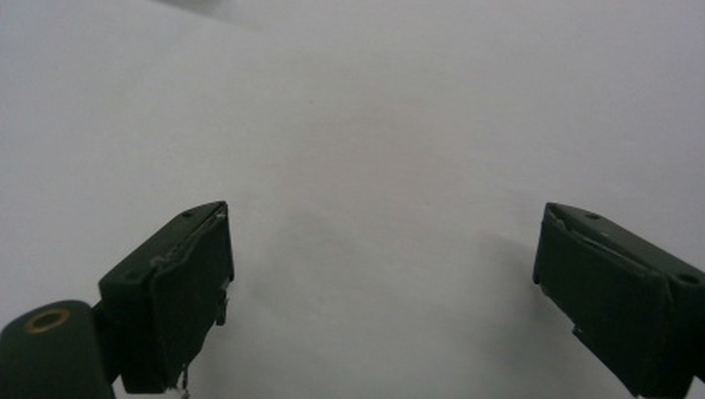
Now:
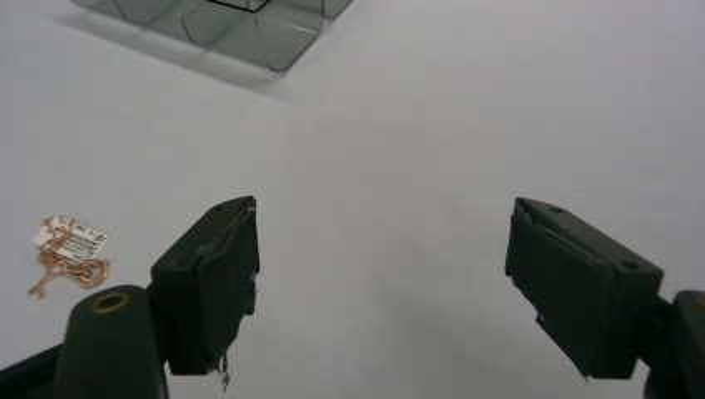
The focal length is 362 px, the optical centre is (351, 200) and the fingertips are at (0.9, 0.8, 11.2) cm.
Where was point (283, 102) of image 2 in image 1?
[232, 26]
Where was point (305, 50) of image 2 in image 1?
out of view
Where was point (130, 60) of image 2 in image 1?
out of view
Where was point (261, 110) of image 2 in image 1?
[204, 37]
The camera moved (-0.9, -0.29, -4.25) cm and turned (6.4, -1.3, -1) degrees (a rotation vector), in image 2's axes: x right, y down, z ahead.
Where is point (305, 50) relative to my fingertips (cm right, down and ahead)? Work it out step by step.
In image 1: out of view, so can't triangulate
Depth by eye ~ 23.2 cm
Right of the camera = (x - centre x) * depth / focal length = (305 - 351) * 23.2 / 362 = -2.9 cm
Down from the camera = (y - centre y) * depth / focal length = (50 - 200) * 23.2 / 362 = -9.6 cm
Offset = (right, down, depth) - fingertips = (-2.9, -9.6, 23.2) - (0.9, 0.8, 11.2) = (-3.8, -10.4, 12.0) cm
Between the fingers? no
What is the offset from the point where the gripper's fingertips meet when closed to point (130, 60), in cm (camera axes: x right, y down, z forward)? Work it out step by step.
In image 1: out of view, so can't triangulate
Depth by eye ~ 23.8 cm
Right of the camera ~ -14.7 cm
Down from the camera ~ -9.3 cm
Offset = (right, down, depth) - fingertips = (-14.7, -9.3, 23.8) - (0.9, 0.8, 11.2) = (-15.6, -10.1, 12.6) cm
Between the fingers? no
